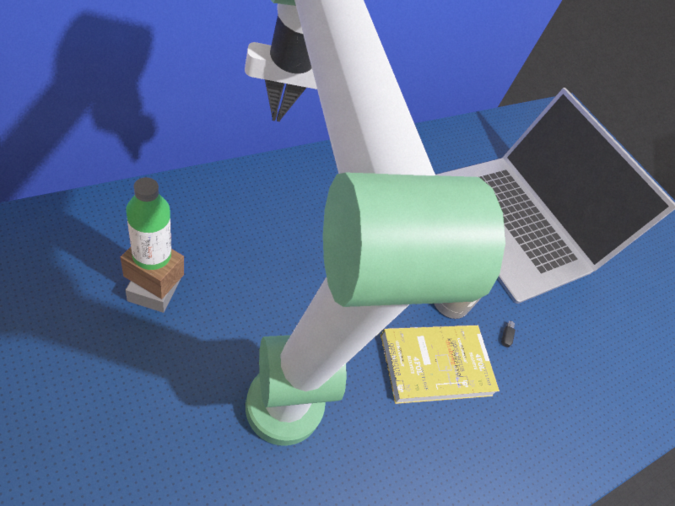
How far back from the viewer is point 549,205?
3.903 feet

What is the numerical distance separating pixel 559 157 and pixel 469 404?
23.15 inches

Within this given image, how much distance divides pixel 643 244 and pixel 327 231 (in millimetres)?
1101

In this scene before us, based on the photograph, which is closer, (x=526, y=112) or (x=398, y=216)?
(x=398, y=216)

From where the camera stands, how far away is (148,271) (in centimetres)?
79.6

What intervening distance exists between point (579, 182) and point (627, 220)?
126 millimetres

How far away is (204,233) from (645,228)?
2.756ft

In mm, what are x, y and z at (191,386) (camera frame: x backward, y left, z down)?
(-810, 220, 202)

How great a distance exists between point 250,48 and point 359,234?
1.671 feet

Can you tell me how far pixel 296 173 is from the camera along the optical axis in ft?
3.627

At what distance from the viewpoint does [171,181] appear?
3.342 ft

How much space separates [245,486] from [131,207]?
41.4 centimetres

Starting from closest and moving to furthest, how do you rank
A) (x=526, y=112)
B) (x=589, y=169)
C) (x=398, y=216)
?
1. (x=398, y=216)
2. (x=589, y=169)
3. (x=526, y=112)

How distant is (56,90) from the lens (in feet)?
3.330

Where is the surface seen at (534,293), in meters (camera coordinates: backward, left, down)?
(-1.055, -0.388, 0.081)

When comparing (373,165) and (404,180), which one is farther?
(373,165)

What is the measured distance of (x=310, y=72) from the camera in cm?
75.0

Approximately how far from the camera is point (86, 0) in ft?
2.970

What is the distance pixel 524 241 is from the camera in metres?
1.130

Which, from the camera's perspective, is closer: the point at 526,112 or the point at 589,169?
the point at 589,169

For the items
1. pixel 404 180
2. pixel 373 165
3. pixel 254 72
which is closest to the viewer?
pixel 404 180

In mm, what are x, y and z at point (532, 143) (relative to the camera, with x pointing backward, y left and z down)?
(-1203, -439, -246)

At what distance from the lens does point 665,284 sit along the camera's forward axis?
1172mm
